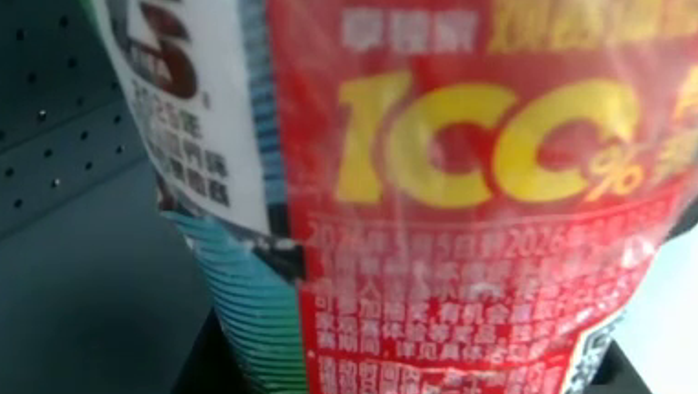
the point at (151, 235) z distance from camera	36cm
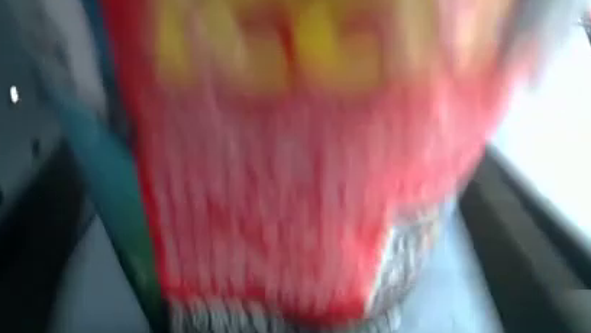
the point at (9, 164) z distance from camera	15cm
